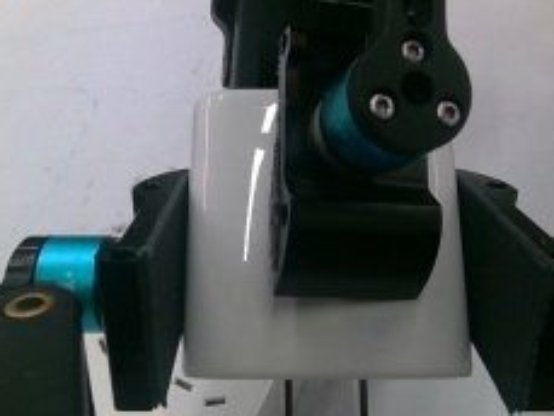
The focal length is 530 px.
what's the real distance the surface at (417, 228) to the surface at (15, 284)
6.0 cm.

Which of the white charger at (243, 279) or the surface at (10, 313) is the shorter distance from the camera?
The surface at (10, 313).

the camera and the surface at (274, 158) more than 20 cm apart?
No.

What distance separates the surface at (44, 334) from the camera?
6.3 cm.

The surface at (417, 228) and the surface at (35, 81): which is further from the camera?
The surface at (35, 81).

